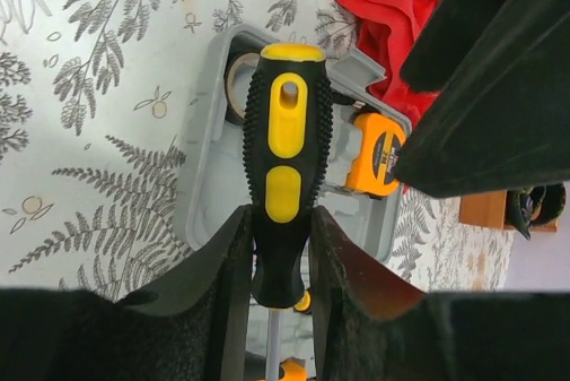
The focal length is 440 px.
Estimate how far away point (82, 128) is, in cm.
19.7
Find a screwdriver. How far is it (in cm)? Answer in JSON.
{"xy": [287, 126], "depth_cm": 11.8}
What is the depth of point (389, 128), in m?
0.334
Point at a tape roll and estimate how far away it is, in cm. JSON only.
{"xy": [239, 70], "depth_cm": 24.1}
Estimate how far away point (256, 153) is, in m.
0.124
